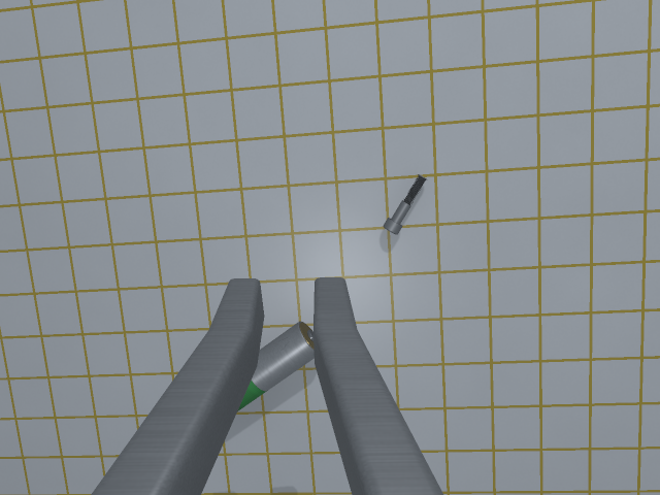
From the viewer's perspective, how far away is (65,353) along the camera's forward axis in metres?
0.197

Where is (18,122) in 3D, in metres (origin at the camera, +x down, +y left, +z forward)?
(-0.048, 0.119, 0.183)

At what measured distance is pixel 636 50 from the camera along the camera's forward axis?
0.526 feet

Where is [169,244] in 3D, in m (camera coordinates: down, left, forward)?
(-0.001, 0.062, 0.186)

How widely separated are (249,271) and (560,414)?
12.9 cm

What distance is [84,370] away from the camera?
197 mm

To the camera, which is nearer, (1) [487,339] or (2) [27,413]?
(1) [487,339]

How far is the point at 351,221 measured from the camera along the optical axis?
178 millimetres

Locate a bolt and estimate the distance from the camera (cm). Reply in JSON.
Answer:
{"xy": [404, 206], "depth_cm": 17.0}

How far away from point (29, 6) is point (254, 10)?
84 mm

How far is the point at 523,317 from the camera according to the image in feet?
0.582

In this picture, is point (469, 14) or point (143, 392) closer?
point (469, 14)

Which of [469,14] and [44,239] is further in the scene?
[44,239]

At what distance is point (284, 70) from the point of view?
0.172 meters

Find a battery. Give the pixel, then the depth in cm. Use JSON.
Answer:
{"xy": [281, 360], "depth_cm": 17.3}

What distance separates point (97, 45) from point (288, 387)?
0.147 metres

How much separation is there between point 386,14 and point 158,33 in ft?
0.268

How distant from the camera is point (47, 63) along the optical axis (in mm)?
179

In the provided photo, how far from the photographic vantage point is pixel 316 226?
17.9cm
